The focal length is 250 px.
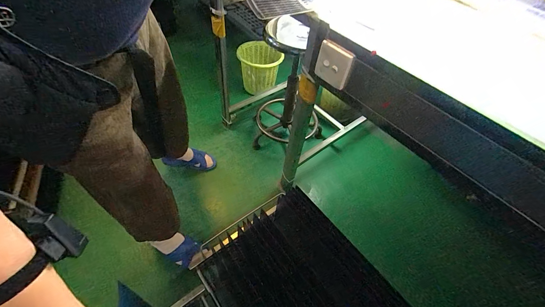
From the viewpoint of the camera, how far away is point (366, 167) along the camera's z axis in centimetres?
135.2

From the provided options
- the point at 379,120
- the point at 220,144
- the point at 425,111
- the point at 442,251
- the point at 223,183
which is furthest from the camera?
the point at 220,144

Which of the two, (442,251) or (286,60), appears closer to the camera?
(442,251)

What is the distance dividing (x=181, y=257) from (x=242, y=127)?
76.0cm

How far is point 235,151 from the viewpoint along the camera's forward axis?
137.1cm

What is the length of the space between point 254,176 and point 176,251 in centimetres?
49.4

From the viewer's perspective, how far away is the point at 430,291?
3.434 ft

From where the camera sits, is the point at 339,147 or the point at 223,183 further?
the point at 339,147

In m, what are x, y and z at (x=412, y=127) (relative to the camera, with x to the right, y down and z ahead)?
(0.290, -0.054, 0.525)

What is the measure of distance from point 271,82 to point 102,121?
122.3cm

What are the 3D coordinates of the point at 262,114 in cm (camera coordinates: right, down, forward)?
(-5.8, -22.5, 144.7)

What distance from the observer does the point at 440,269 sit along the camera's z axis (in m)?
1.011

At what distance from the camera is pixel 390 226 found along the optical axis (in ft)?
4.014

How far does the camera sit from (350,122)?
4.409 feet

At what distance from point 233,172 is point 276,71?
69.0 cm

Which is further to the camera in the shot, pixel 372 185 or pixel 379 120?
pixel 372 185

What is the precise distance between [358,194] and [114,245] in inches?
44.99

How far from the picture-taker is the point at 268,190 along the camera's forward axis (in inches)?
48.35

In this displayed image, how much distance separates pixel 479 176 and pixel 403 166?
69.7cm

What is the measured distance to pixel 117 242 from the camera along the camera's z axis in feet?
3.186

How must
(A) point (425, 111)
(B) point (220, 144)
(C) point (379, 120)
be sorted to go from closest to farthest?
1. (A) point (425, 111)
2. (C) point (379, 120)
3. (B) point (220, 144)

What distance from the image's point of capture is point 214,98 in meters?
1.423

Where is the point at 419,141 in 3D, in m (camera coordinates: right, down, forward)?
(0.305, -0.025, 0.529)
